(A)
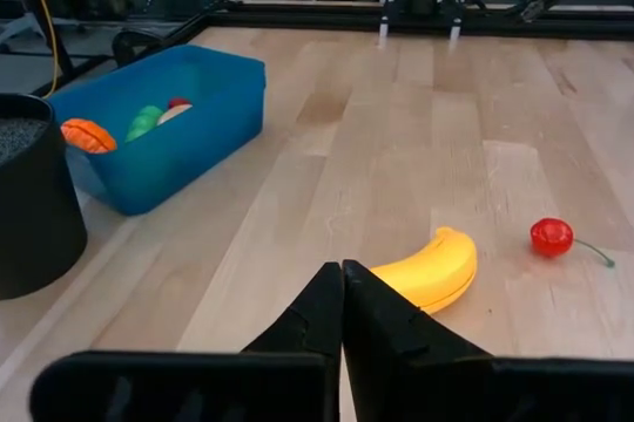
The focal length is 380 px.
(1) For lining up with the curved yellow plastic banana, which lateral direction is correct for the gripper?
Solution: Right
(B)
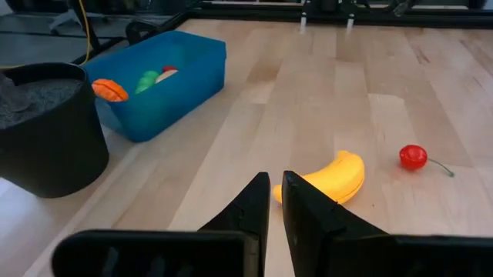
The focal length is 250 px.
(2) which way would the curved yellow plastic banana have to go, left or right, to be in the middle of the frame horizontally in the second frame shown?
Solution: Left
